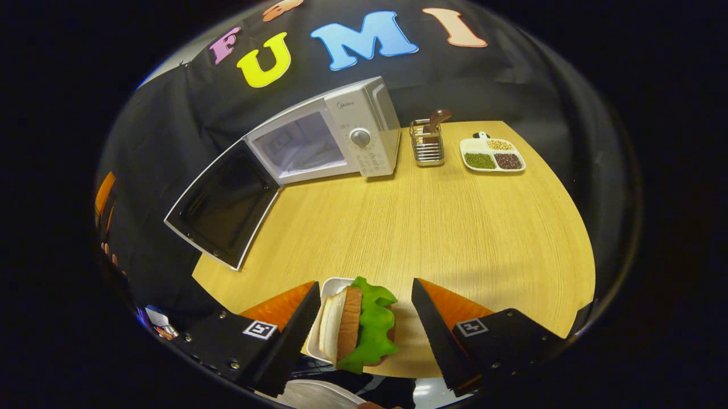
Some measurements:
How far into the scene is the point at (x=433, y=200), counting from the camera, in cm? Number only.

34.0

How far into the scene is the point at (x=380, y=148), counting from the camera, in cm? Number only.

36.4

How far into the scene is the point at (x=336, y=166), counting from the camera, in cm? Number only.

46.6

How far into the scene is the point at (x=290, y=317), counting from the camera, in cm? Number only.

8.5

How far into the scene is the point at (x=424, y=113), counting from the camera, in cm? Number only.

57.1

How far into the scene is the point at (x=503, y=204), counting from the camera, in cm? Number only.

27.2

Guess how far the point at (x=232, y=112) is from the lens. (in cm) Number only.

61.2

